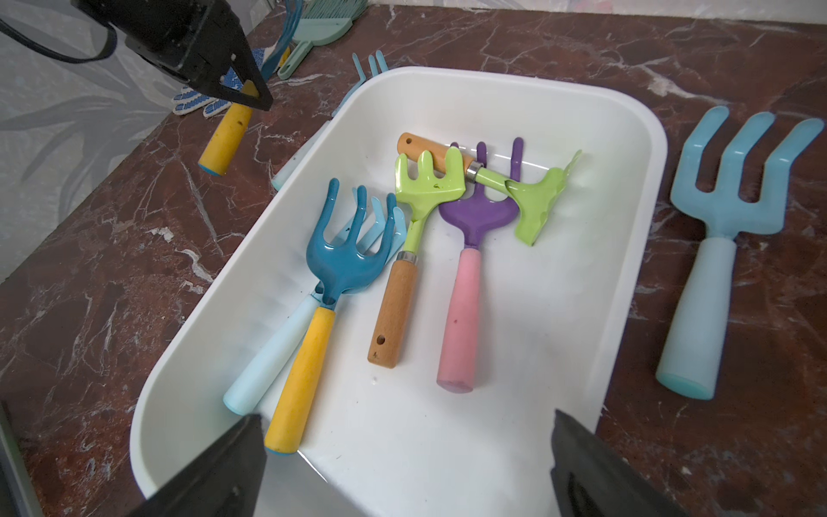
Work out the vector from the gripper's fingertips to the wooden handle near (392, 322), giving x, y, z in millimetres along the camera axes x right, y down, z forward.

(-10, -6, 129)

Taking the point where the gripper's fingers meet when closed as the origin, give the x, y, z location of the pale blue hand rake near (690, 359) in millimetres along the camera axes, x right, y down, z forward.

(170, 4, 77)

